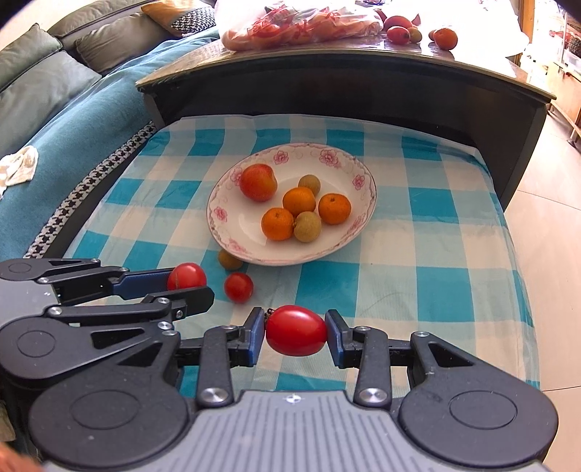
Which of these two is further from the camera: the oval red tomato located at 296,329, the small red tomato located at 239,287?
the small red tomato

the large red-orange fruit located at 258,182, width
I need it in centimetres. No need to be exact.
~4 centimetres

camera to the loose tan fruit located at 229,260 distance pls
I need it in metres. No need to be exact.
~0.26 metres

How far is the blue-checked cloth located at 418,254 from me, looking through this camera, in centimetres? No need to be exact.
~25 centimetres

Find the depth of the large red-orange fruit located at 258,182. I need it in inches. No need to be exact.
~11 inches

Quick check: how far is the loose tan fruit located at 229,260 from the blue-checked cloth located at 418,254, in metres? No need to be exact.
~0.19 metres

